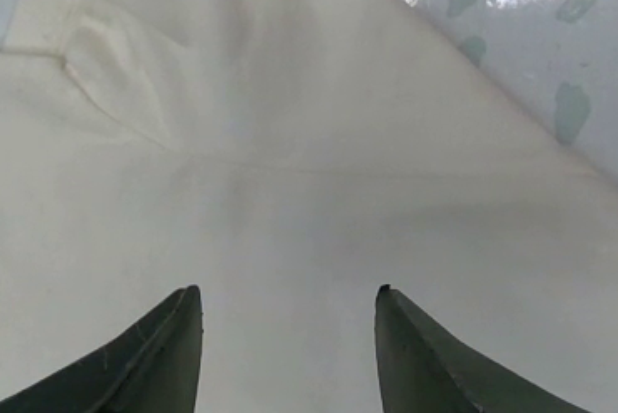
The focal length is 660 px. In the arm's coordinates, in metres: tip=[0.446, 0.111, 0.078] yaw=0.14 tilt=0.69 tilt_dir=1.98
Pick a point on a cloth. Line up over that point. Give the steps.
Cloth: at (214, 107)
Going straight down, the gripper lands at: (331, 239)
Gap right in the image ≈ -0.038 m
Gap up in the image ≈ 0.041 m
Image right, in the arm's axes = (cos(yaw), sin(yaw)) = (cos(0.14), sin(0.14)) = (0.990, 0.140)
Image up, in the arm's axes = (-sin(yaw), cos(yaw)) = (-0.140, 0.990)
Move = gap right × image right + gap up × image up = -0.038 × (0.990, 0.140) + 0.041 × (-0.140, 0.990) = (-0.043, 0.035) m
Goal = tip + move = (0.446, 0.111) + (-0.043, 0.035) = (0.403, 0.146) m
Length of the move = √((-0.043)² + 0.035²) = 0.055 m
Lined up already (within 0.02 m)? 0.055 ≥ 0.02, so no
